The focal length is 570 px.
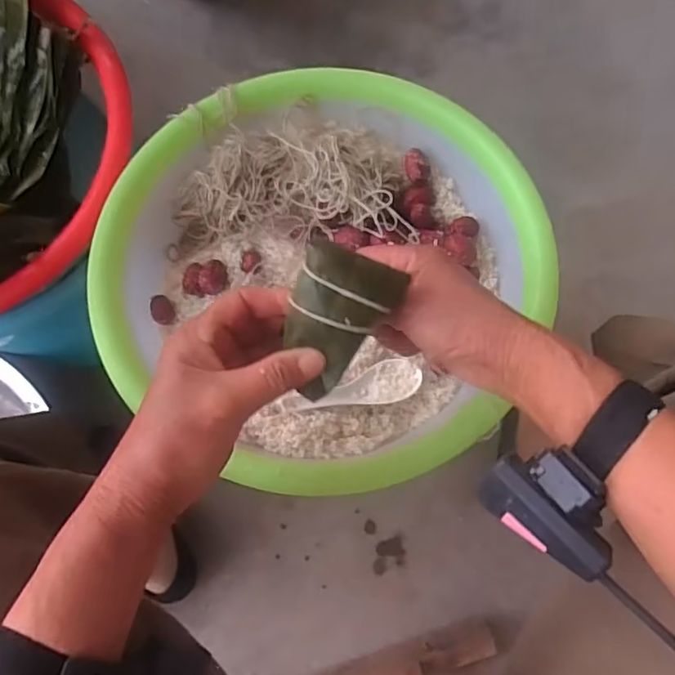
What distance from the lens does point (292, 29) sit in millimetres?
1057

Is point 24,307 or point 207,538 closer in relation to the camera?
point 24,307

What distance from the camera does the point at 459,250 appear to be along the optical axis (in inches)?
19.45

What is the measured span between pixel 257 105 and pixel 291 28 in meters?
0.635

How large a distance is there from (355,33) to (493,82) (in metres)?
0.265

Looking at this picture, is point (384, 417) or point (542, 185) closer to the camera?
point (384, 417)

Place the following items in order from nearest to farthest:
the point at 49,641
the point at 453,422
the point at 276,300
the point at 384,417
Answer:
the point at 49,641 < the point at 276,300 < the point at 453,422 < the point at 384,417

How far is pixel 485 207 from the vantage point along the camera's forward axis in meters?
0.537

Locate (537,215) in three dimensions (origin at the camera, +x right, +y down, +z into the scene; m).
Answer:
(0.166, -0.102, 0.475)

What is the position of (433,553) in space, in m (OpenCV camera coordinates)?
(0.125, 0.281, 0.742)

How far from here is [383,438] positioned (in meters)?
0.477

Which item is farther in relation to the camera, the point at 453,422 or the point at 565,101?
the point at 565,101

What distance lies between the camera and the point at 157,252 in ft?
1.724

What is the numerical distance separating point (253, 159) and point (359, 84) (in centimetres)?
12.2

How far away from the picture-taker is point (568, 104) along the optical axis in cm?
97.1

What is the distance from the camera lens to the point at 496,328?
1.022 ft

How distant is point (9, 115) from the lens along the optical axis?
1.785 feet

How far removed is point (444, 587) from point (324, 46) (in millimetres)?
927

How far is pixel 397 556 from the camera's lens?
749 millimetres

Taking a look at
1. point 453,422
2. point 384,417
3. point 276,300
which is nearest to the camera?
point 276,300

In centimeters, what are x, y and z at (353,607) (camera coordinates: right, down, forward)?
(2.1, 35.0, 74.0)

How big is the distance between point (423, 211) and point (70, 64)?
1.204 ft

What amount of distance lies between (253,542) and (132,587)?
49.3cm
